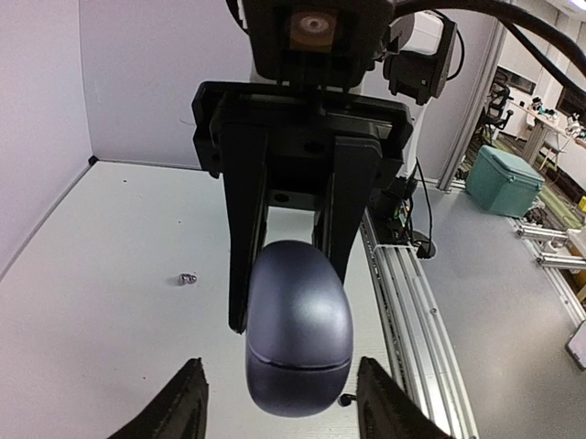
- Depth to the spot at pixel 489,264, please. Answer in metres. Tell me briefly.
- 0.631 meters from the camera.
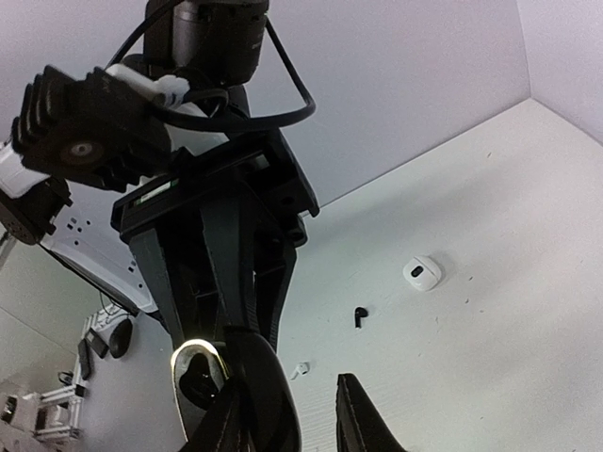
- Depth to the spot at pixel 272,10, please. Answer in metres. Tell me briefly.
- 0.402 meters from the camera.
